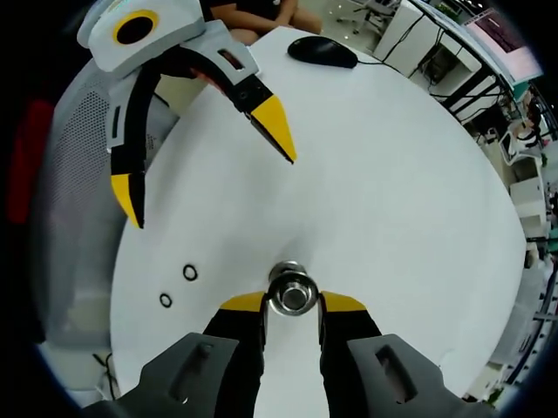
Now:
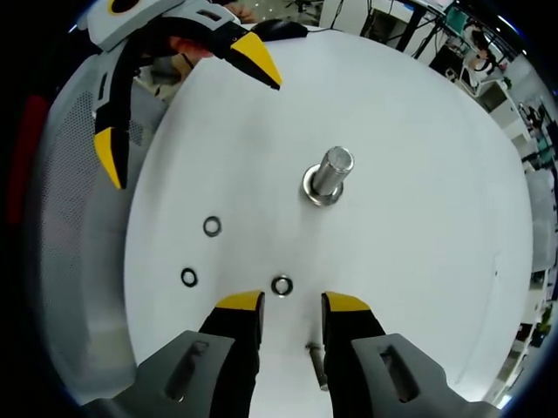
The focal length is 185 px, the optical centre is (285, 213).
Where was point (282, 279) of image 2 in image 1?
hidden
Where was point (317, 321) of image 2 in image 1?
hidden
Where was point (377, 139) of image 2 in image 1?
[373, 235]
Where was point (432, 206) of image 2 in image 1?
[395, 309]
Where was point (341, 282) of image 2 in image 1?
[281, 347]
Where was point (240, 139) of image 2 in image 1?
[233, 197]
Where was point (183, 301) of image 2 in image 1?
[158, 314]
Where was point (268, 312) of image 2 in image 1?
hidden
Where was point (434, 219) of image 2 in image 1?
[392, 320]
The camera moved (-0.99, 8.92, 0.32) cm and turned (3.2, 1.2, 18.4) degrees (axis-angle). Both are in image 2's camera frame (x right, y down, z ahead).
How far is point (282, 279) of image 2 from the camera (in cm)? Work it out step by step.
Same point in image 1: hidden, so can't triangulate
Estimated depth: about 15.4 cm
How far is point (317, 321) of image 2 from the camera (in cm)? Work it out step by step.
Same point in image 1: hidden, so can't triangulate
Estimated depth: about 14.8 cm
